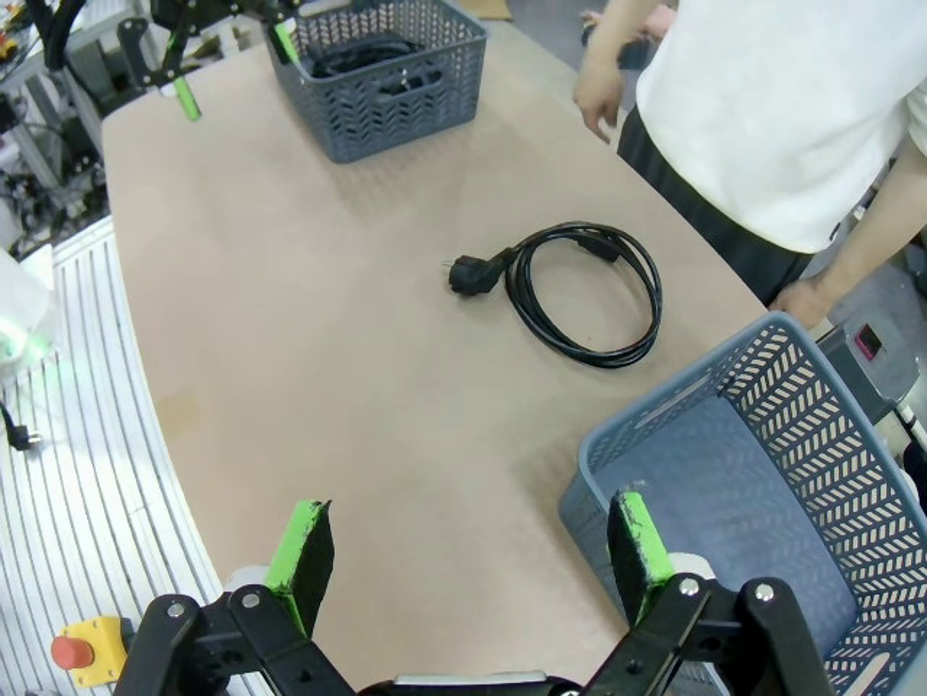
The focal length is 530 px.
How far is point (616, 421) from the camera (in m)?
0.314
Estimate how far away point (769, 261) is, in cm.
57.4
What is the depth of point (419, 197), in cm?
56.4
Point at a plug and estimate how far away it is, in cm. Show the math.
Location: (474, 276)
Endpoints: (449, 279), (504, 270)
Size in pixels = sqrt((504 - 449)^2 + (279 - 270)^2) = 56 px
Physical size ≈ 5.3 cm
Distance = focal length * physical size / size in pixels = 530 * 5.3 / 56 = 50.2 cm
